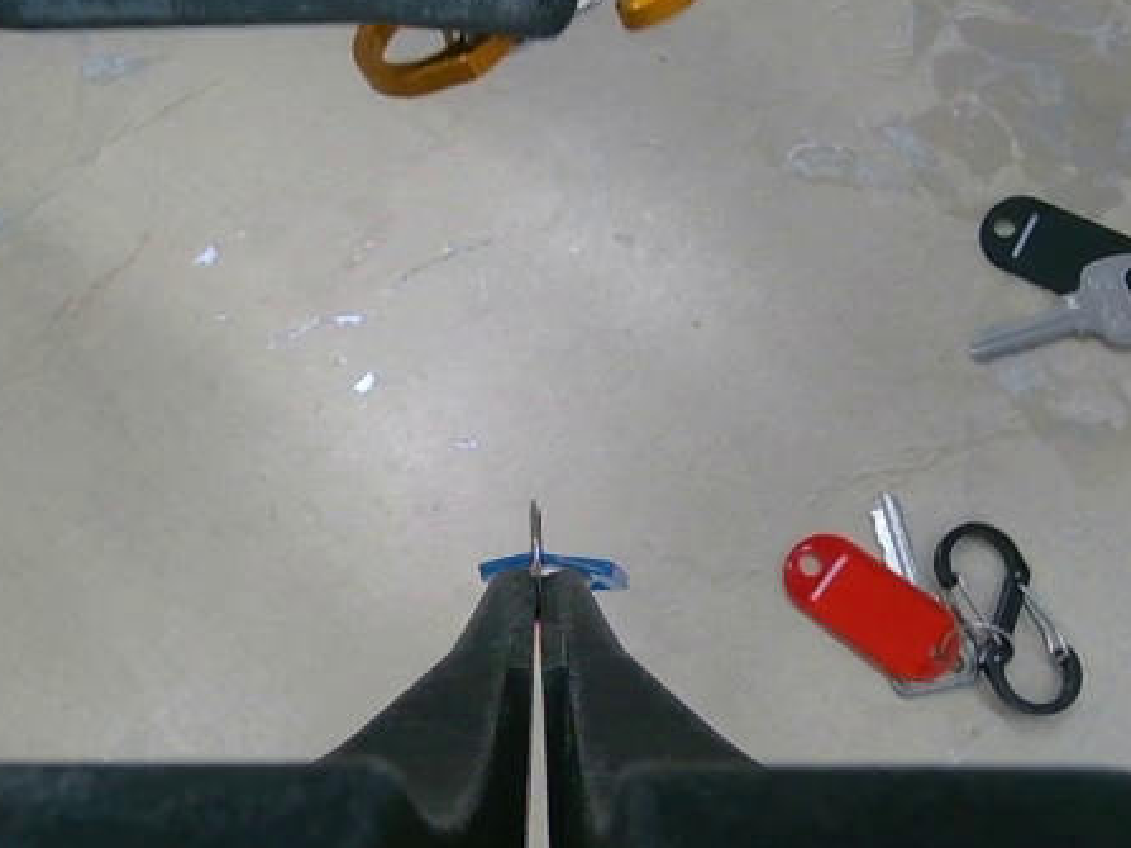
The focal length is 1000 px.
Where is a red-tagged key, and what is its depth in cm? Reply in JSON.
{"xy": [902, 629], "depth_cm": 25.4}
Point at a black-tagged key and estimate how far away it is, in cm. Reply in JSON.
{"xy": [1031, 241], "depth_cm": 27.5}
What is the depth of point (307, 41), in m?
0.33
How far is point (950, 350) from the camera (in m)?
0.28
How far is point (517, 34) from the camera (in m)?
0.12
